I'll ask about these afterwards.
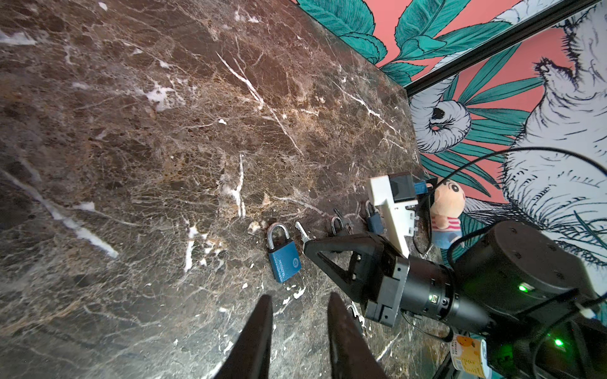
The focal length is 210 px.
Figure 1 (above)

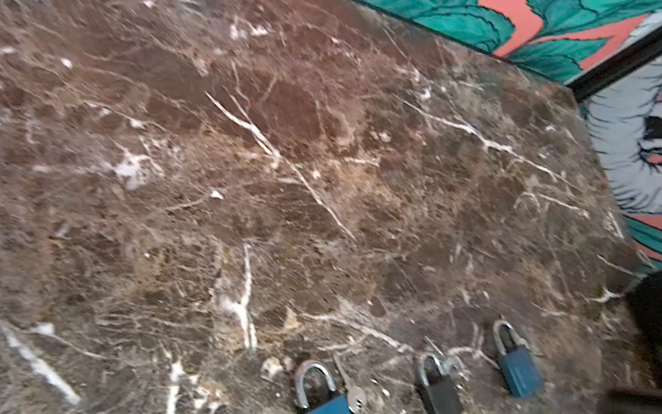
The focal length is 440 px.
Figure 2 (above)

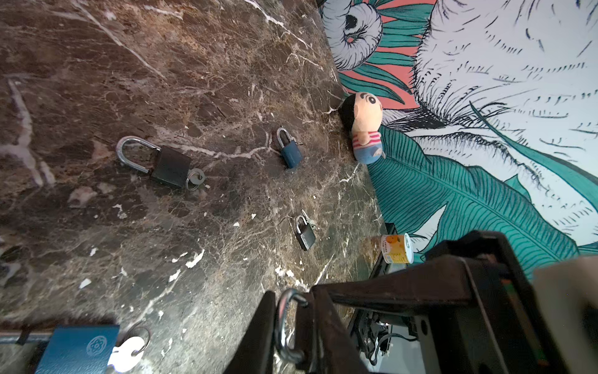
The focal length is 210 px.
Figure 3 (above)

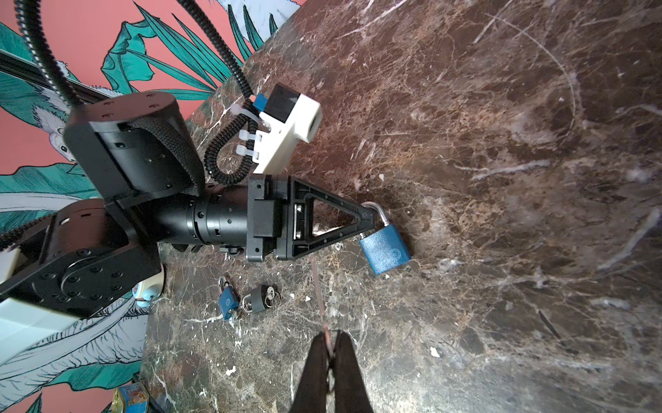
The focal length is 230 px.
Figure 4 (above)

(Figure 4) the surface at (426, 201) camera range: 21.3 centimeters.
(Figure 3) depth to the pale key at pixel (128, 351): 15.4 centimeters.
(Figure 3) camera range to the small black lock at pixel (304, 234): 33.1 centimeters.
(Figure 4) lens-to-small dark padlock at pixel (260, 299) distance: 32.7 centimeters.
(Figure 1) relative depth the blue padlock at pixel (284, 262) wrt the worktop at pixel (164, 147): 4.5 centimeters.
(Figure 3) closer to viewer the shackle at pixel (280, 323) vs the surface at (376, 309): The shackle at pixel (280, 323).
